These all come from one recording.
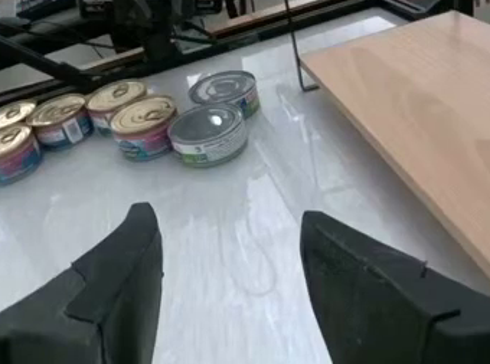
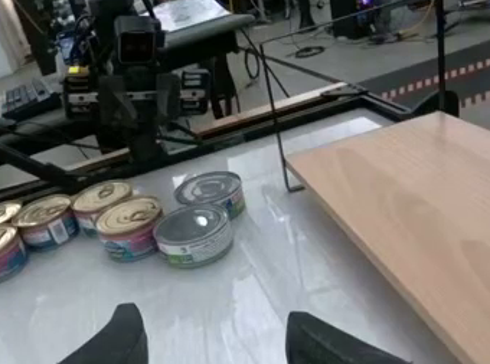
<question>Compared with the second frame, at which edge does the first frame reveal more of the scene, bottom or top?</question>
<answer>bottom</answer>
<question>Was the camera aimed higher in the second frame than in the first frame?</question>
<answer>yes</answer>
